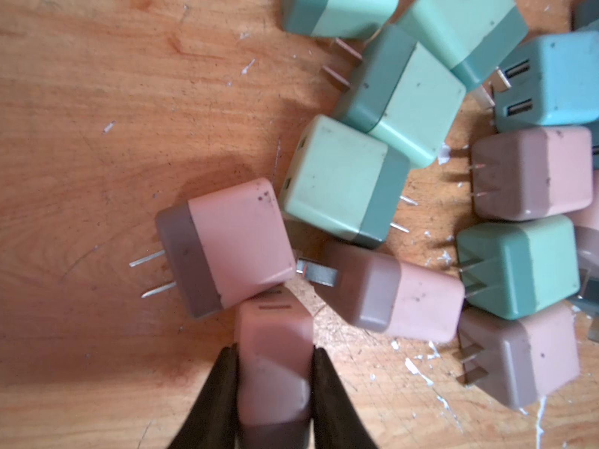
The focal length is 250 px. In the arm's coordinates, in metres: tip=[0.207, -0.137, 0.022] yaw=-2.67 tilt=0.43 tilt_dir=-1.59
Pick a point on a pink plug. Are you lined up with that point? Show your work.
Pink plug: at (273, 333)
Going straight down, the gripper lands at: (270, 359)
Offset right in the image ~ -0.003 m
Offset up in the image ~ 0.020 m
Image right, in the arm's axes = (cos(yaw), sin(yaw)) = (cos(-2.67), sin(-2.67)) = (-0.891, -0.454)
Image up, in the arm's axes = (-sin(yaw), cos(yaw)) = (0.454, -0.891)
Move = offset right * image right + offset up * image up = -0.003 * (-0.891, -0.454) + 0.020 * (0.454, -0.891) = (0.012, -0.016) m
New position = tip + move = (0.207, -0.137) + (0.012, -0.016) = (0.219, -0.153) m
Length of the move = sqrt(0.012**2 + (-0.016)**2) = 0.02000 m
Lined up (within 0.02 m)? 0.02000 >= 0.02, so no
